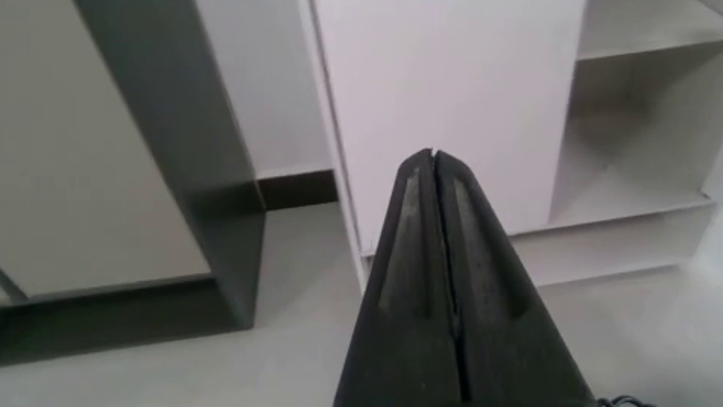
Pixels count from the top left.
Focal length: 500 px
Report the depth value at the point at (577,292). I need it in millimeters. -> 571
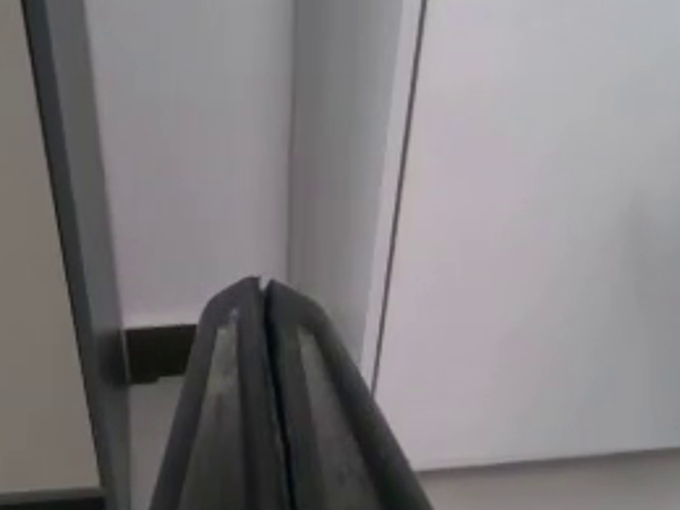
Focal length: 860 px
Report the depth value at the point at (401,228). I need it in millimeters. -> 412
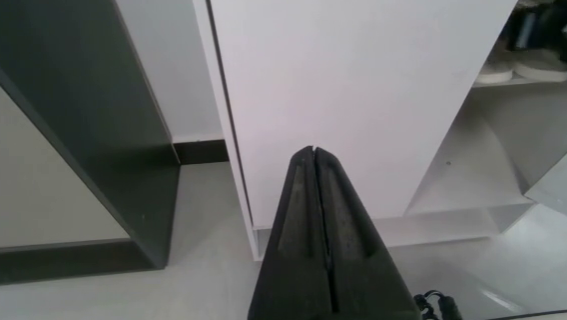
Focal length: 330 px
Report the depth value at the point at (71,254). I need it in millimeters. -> 451
